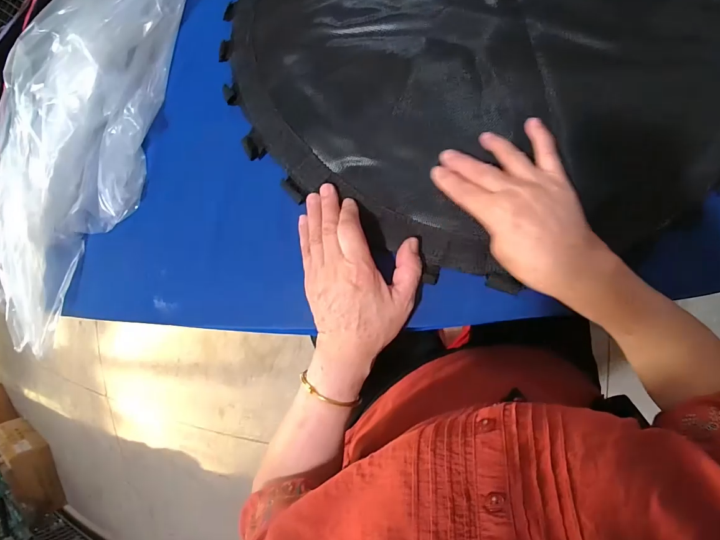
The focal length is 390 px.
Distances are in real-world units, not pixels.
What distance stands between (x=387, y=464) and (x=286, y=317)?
22.0cm

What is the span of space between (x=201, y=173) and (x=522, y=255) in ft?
1.218

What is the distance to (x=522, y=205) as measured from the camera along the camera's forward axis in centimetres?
29.0

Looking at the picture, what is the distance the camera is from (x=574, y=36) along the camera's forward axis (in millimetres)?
331

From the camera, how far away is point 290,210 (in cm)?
40.4

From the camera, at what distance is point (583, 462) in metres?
0.194

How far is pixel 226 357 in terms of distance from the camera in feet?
4.332

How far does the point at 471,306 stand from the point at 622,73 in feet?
1.046

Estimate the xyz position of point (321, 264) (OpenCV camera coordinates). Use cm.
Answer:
(-3.7, -0.5, 36.6)

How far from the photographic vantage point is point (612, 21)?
0.317 meters

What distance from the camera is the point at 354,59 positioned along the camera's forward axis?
387mm

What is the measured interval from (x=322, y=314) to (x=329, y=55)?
0.936 ft

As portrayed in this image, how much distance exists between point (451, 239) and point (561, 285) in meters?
0.118

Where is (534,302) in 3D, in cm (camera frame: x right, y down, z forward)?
(16.9, 3.5, 34.8)

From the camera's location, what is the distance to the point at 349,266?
34.8 cm

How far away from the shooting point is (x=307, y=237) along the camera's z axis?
15.26 inches

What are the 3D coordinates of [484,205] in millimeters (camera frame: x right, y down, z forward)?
(106, -55, 313)
